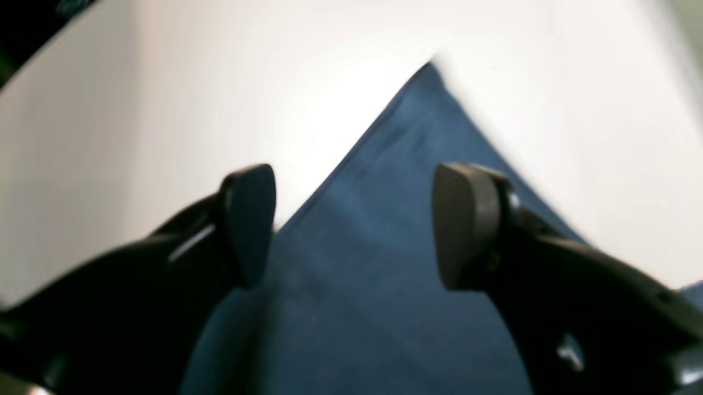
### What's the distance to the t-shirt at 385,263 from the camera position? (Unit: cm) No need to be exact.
Roughly 24 centimetres.

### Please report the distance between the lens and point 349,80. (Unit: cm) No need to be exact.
The depth is 25 centimetres.

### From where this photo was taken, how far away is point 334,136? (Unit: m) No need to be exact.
0.24 metres from the camera.

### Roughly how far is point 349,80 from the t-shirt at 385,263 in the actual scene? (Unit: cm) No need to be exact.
That's roughly 16 centimetres.

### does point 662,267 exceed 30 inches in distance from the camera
Nope

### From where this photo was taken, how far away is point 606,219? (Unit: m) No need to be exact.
Maybe 0.32 metres.

